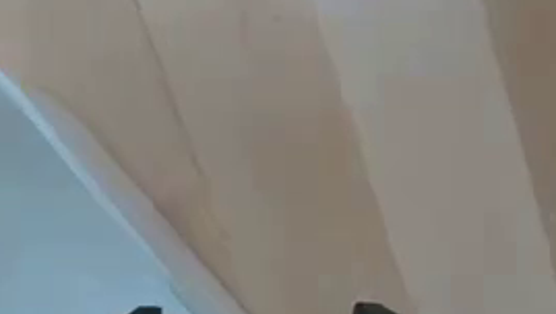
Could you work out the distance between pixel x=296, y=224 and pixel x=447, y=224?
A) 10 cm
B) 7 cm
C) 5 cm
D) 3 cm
C)

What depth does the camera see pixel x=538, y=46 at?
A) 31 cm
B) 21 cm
B)

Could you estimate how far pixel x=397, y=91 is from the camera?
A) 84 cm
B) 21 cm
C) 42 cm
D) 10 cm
B)

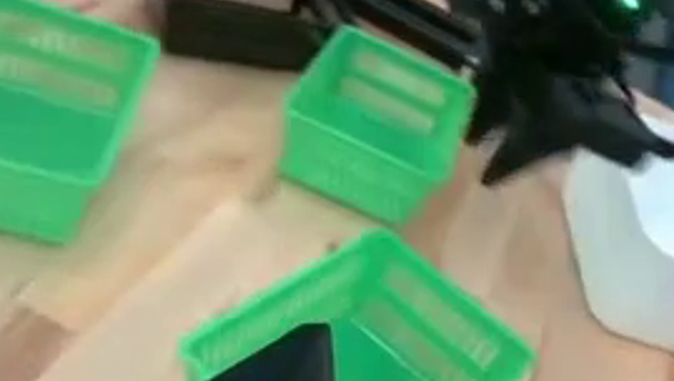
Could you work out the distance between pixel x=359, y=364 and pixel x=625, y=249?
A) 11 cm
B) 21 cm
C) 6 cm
B)

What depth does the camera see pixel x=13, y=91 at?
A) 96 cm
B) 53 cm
B)

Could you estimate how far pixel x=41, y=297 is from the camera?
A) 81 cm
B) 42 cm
B)

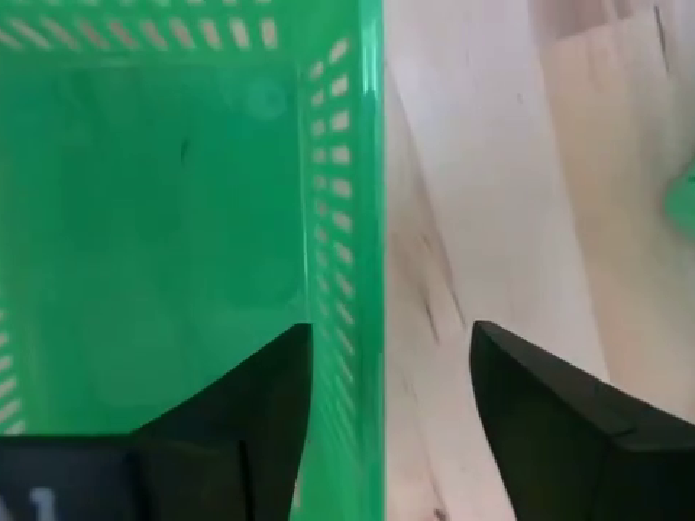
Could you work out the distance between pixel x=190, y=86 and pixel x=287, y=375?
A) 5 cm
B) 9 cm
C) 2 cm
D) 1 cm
B)

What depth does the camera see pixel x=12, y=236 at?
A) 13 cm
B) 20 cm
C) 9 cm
A)

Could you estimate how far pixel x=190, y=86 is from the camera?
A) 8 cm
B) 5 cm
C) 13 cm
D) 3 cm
C)

